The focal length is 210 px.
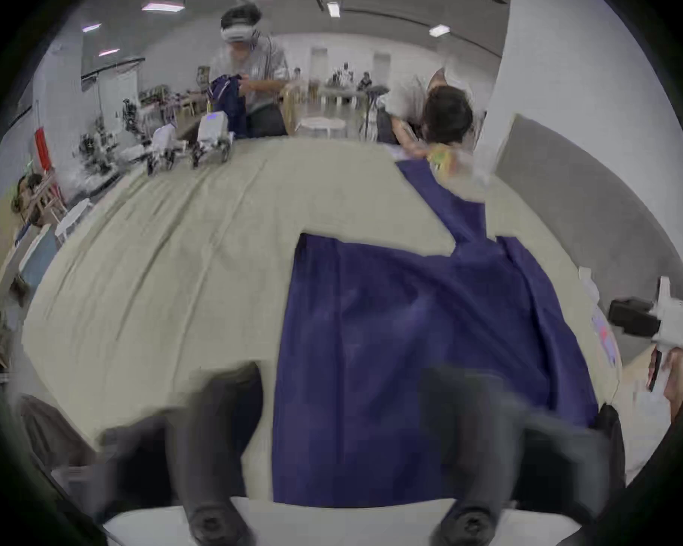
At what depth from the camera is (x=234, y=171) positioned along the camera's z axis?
57.0 cm

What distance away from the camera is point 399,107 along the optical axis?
2.517 feet

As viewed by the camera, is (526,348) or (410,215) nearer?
(526,348)

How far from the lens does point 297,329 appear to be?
26.9cm

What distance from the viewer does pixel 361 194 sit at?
20.28 inches

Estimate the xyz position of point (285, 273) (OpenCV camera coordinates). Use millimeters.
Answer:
(-90, 0, 335)

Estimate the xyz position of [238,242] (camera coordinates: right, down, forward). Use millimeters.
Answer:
(-193, -57, 369)

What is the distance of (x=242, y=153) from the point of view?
684 mm

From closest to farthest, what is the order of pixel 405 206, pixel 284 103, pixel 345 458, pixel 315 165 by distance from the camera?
1. pixel 345 458
2. pixel 405 206
3. pixel 315 165
4. pixel 284 103

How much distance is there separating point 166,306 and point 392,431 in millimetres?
373

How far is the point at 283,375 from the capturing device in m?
0.23

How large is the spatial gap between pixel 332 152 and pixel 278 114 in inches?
24.33

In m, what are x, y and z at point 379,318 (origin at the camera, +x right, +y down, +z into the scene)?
(0.052, 0.063, 0.286)

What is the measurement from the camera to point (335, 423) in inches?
7.96

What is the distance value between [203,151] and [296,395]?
32.76 inches

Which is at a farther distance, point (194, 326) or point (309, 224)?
point (309, 224)

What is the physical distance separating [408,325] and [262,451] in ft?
0.81

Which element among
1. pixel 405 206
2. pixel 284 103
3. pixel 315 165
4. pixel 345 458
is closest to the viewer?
pixel 345 458

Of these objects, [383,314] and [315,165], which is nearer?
[383,314]

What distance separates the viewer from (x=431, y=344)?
0.872ft

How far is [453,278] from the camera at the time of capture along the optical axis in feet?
1.10

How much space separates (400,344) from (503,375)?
182 mm

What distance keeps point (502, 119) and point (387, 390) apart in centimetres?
161.4
